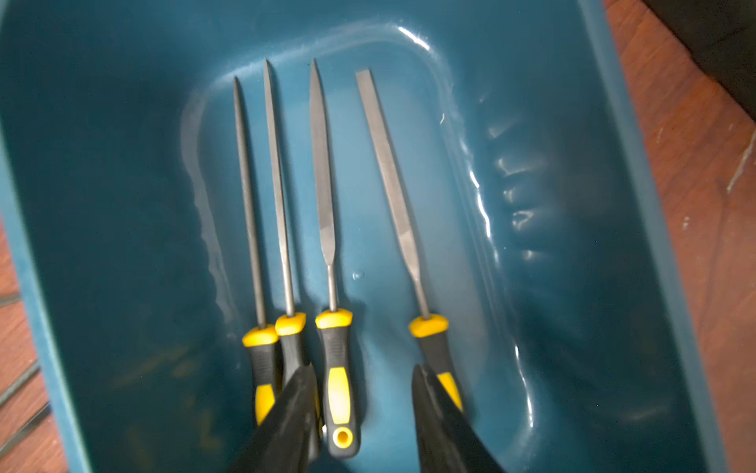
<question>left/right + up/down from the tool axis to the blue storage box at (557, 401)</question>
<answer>8.3 centimeters to the right and 2.6 centimeters down in the gripper's own frame.</answer>
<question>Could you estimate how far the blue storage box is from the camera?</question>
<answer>That's 11.7 centimeters.</answer>
